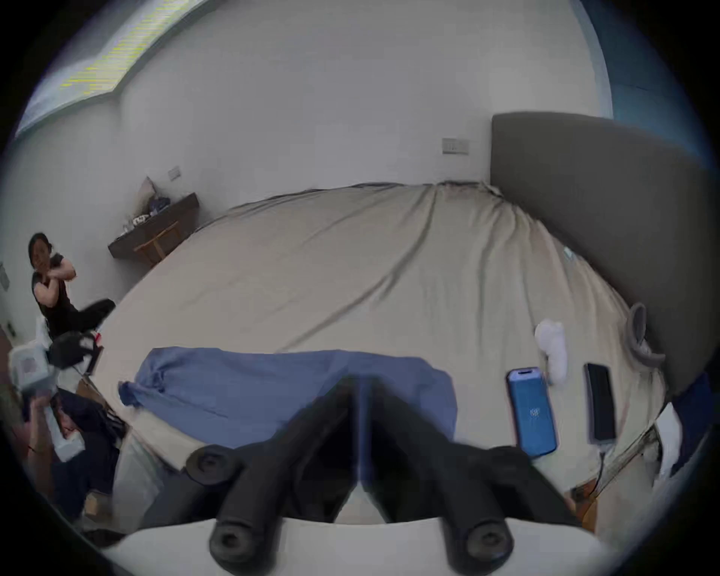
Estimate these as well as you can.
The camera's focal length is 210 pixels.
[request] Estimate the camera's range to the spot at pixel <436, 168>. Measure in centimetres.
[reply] About 117.7cm.
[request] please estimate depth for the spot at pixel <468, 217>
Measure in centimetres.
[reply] About 75.2cm.
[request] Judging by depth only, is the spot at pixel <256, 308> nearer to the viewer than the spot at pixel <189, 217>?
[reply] Yes.
